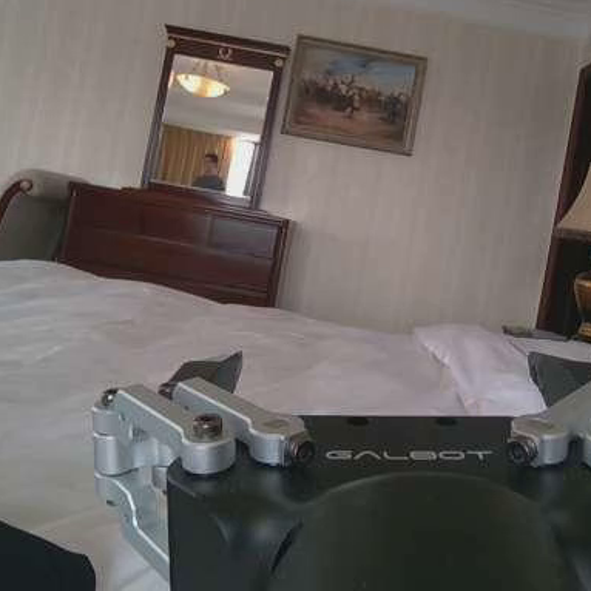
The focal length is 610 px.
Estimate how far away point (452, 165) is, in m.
3.71
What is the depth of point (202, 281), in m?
3.16
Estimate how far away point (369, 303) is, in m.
3.68
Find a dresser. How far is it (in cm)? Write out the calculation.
Position in the image: (175, 239)
Endpoints: (67, 216), (283, 263)
Size in pixels = √((283 - 67)² + (263 - 216)²) = 221 px
True size ≈ 115.2 cm
Distance from the camera = focal length × true size / size in pixels = 610 × 115.2 / 221 = 318.0 cm
